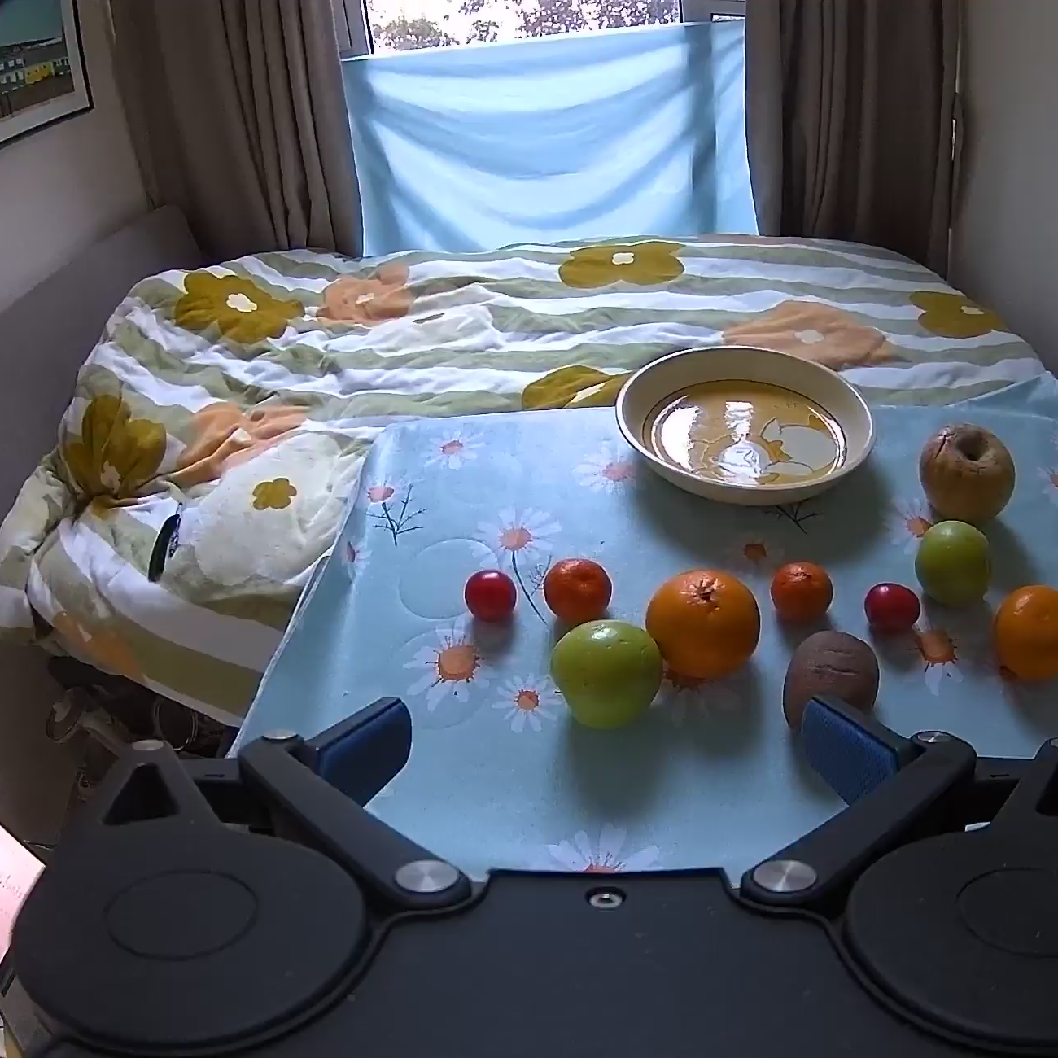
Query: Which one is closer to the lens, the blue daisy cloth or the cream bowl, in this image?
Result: blue daisy cloth
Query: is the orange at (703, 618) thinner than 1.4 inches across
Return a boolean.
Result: false
